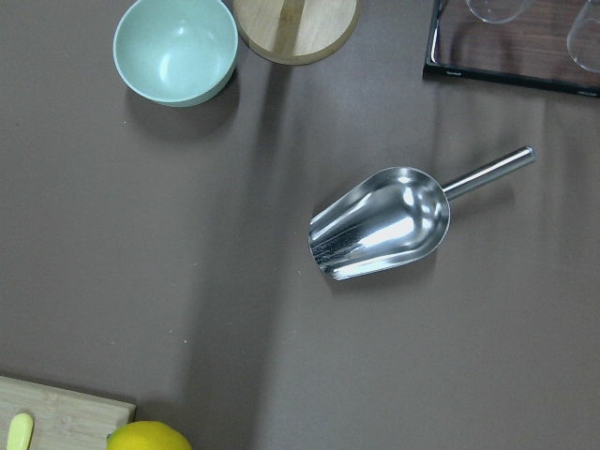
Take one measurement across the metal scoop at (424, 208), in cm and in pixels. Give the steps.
Real size ≈ 8.1 cm
Edge pixels: (411, 168), (437, 245)
Size in the image = √((437 - 411)² + (245 - 168)²) = 81 px
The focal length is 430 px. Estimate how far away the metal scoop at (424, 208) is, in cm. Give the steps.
Distance = focal length · real size / size in the image = 430 · 8.1 / 81 = 43.0 cm
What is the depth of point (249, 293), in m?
0.470
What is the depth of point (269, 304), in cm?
46.8
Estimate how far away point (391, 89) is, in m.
0.498
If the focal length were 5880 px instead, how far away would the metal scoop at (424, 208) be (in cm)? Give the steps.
Distance = focal length · real size / size in the image = 5880 · 8.1 / 81 = 588.0 cm
